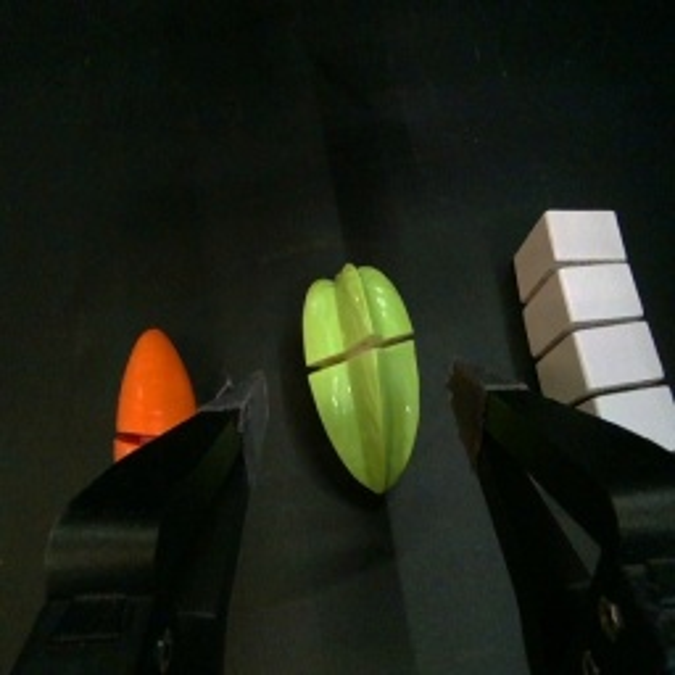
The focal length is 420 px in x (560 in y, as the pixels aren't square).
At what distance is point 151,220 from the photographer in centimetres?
22.6

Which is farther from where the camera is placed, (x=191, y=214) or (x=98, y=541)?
(x=191, y=214)

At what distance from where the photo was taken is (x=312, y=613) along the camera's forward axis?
17.4 centimetres

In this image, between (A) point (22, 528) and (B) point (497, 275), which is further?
(B) point (497, 275)

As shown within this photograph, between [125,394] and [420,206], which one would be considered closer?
[125,394]

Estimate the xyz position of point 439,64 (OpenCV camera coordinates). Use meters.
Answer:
(0.066, -0.135, 0.273)

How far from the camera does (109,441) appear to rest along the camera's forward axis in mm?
190

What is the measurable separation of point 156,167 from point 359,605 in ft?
0.67

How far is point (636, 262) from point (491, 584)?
6.41 inches

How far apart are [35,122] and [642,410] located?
1.102ft

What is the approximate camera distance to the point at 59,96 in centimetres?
24.9

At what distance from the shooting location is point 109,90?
25.2 centimetres

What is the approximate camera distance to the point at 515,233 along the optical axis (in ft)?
0.78

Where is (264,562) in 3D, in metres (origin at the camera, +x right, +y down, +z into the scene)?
(-0.032, 0.074, 0.178)

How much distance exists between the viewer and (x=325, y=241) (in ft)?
0.75

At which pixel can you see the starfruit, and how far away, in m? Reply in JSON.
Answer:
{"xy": [367, 375], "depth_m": 0.168}

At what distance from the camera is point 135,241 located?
221 mm

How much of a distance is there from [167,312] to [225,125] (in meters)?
0.10

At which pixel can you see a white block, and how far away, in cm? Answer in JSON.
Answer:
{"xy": [589, 317], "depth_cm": 18.1}
